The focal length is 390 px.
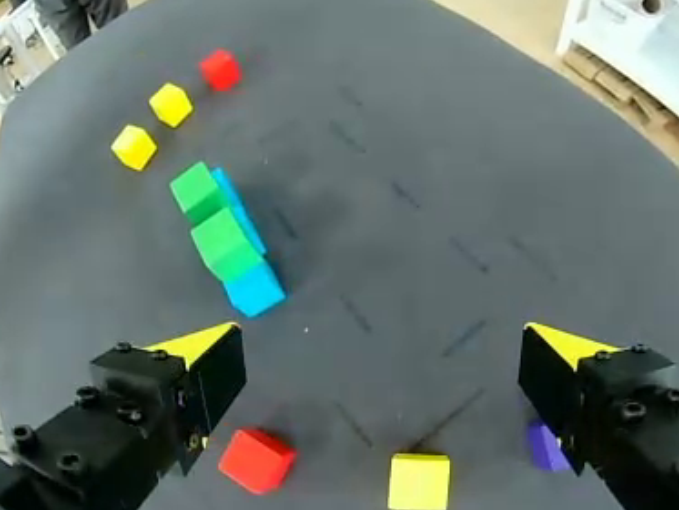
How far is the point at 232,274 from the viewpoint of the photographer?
0.751 feet

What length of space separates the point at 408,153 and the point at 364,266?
102 millimetres

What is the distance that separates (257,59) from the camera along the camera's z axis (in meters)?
0.388

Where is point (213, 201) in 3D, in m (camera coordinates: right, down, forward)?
(-0.084, -0.033, 0.245)

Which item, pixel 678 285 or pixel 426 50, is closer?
pixel 678 285

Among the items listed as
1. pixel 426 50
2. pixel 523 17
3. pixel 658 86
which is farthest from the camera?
pixel 523 17

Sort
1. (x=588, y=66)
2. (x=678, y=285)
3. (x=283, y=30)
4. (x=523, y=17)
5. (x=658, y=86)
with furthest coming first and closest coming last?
(x=523, y=17) → (x=588, y=66) → (x=658, y=86) → (x=283, y=30) → (x=678, y=285)

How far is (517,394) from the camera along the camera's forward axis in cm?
20.9

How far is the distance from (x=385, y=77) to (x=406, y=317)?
231mm

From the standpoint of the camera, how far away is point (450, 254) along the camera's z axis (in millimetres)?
256

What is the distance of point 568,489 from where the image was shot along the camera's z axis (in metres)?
0.175

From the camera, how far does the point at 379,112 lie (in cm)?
32.2

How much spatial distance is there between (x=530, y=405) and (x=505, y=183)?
0.541 feet

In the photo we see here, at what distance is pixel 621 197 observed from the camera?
0.800ft

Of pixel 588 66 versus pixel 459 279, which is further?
pixel 588 66

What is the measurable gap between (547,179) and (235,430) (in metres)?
0.291

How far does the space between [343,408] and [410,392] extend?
43mm

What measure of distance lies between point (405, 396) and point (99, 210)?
1.079ft

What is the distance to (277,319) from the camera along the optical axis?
260 mm

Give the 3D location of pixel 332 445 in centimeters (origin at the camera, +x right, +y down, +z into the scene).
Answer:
(-0.8, 11.9, 21.9)

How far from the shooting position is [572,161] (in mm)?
266

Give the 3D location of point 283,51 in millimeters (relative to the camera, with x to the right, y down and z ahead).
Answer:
(-70, -223, 386)

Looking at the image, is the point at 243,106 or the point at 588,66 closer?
the point at 243,106
